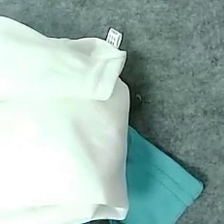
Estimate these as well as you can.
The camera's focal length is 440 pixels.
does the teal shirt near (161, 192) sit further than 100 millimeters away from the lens yes
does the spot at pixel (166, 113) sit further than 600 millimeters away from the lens no
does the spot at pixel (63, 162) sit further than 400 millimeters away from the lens no
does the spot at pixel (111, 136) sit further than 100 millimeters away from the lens yes
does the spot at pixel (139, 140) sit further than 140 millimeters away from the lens yes
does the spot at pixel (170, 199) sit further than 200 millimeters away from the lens yes
